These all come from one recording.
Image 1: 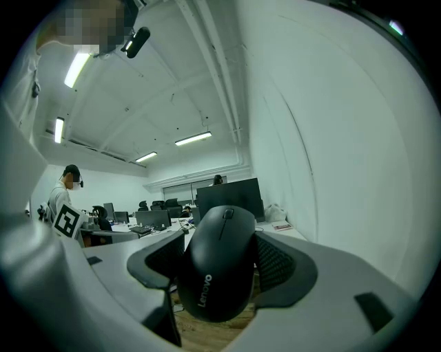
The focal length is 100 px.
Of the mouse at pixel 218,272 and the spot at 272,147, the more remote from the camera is the spot at 272,147.
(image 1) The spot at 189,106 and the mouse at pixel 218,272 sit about 3.13 m from each other.
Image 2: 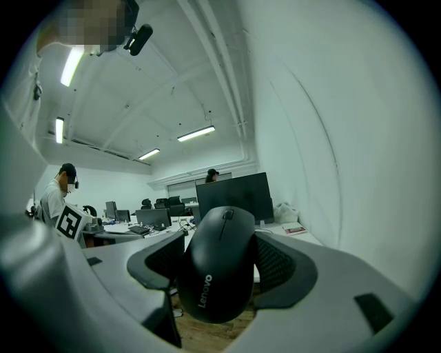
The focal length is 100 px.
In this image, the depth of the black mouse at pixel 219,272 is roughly 0.07 m.
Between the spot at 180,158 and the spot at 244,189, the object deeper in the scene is the spot at 180,158.
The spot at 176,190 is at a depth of 4.77 m.
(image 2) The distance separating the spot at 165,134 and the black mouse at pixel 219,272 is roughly 4.16 m.
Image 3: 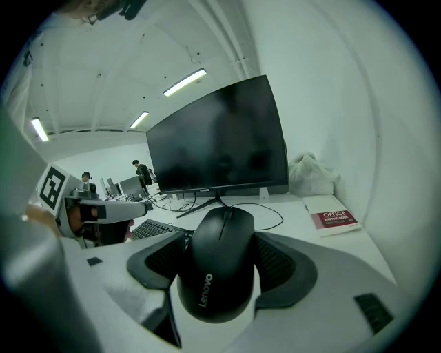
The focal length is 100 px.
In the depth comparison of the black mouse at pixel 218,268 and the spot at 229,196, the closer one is the black mouse at pixel 218,268.
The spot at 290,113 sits 0.76 m from the camera.
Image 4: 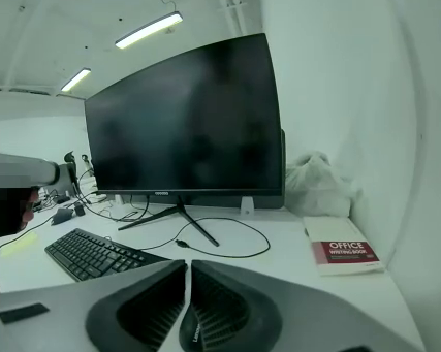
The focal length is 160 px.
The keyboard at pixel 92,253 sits 0.27 m from the camera.
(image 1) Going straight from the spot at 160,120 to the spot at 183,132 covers 0.88 m.
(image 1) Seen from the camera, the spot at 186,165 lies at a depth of 4.19 m.
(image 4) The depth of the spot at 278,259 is 0.30 m.
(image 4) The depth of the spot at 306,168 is 0.49 m.
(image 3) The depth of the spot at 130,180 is 1.00 m.
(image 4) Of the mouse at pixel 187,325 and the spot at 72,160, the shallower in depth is the mouse at pixel 187,325.
